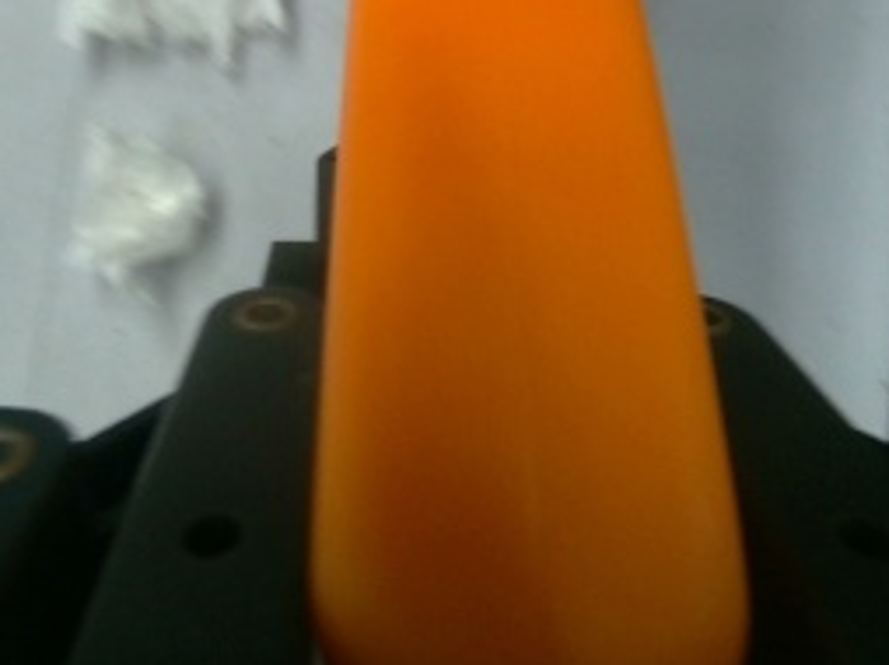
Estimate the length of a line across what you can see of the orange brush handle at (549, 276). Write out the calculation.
Actual span ≈ 3.5 cm
Opposite edges: (330, 276), (691, 276)
Apparent span = 691 - 330 = 361 px
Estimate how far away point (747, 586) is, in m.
0.064
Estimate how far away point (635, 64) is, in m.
0.082
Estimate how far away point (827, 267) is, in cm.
18.3
